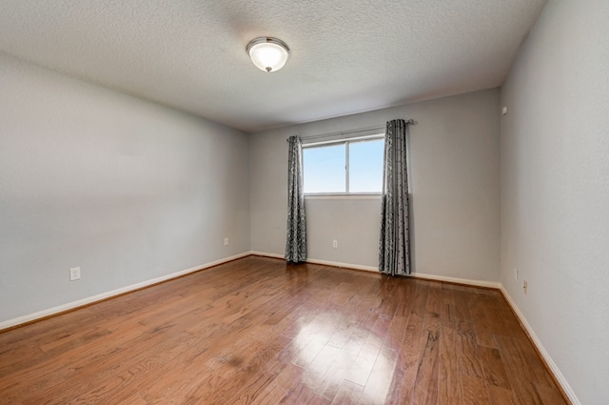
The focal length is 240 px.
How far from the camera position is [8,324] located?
6.69 feet

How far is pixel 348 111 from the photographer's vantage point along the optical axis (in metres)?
3.51

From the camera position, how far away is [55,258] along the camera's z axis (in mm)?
2312

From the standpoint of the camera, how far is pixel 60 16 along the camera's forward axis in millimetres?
1631

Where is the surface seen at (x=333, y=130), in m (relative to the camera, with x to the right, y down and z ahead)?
(0.47, -1.16, 3.79)

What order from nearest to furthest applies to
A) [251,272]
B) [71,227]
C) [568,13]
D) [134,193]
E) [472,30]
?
1. [568,13]
2. [472,30]
3. [71,227]
4. [134,193]
5. [251,272]

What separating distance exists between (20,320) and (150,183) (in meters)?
1.71

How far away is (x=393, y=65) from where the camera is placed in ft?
7.48

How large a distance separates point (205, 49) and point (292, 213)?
2.62 meters

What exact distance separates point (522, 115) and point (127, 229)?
13.9ft

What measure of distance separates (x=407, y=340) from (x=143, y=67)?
3375 millimetres

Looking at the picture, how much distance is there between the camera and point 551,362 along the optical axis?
1.47m

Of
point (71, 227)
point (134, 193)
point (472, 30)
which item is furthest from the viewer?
point (134, 193)

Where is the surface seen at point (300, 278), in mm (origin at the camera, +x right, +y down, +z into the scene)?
(-60, 1058, 3283)

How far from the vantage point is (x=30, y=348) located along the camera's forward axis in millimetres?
1777

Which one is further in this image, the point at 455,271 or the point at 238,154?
the point at 238,154

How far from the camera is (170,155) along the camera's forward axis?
3.33 metres

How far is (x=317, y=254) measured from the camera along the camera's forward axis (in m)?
4.00

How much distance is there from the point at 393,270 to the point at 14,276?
3.98 meters

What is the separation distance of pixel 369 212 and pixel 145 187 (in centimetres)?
308

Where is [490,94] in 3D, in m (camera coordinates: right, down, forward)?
(2.20, -1.27, 2.79)

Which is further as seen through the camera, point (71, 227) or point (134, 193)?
point (134, 193)

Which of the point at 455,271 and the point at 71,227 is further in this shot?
the point at 455,271
